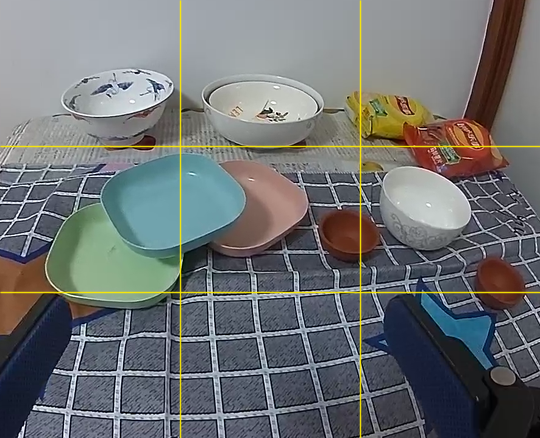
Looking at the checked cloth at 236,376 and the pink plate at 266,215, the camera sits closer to the checked cloth.
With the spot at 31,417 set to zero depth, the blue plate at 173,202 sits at 178mm.
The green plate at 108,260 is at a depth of 380mm.
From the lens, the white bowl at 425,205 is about 472mm away.
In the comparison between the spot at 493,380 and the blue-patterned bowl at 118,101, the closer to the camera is the spot at 493,380.
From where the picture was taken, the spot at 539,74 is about 585mm away.
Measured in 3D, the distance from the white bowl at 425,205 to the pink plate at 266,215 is 213mm.
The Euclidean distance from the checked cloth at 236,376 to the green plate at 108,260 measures 188mm.
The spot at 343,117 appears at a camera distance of 694mm.
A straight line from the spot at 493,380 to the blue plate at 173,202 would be 383mm long.
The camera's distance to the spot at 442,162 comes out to 532mm.
